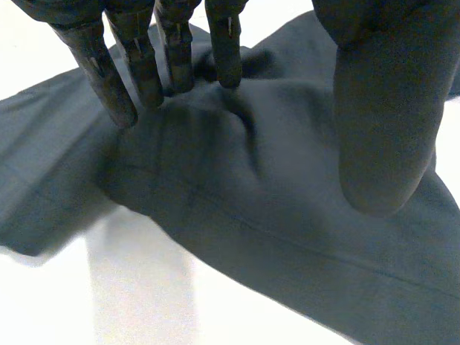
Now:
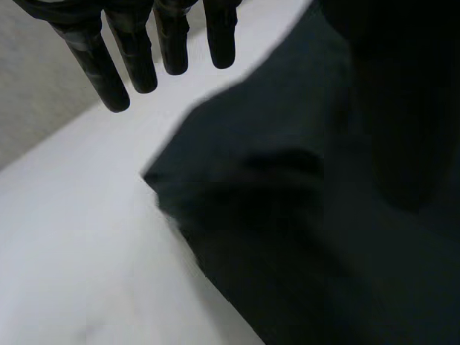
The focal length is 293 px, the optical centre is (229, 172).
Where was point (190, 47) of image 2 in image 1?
hidden
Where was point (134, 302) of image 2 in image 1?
out of view
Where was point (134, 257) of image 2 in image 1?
out of view
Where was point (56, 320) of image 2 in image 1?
out of view
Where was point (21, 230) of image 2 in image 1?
out of view
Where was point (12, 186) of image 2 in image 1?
out of view
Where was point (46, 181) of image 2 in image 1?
out of view
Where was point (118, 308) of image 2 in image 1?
out of view
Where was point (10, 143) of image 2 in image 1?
out of view
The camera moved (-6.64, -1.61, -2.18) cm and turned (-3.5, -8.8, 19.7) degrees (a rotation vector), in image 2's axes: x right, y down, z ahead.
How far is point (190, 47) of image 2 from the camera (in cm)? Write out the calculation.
Match in image 1: hidden, so can't triangulate
Estimated depth ≈ 69.7 cm
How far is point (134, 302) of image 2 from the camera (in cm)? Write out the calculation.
Match in image 1: out of view, so can't triangulate
Estimated depth ≈ 24.2 cm
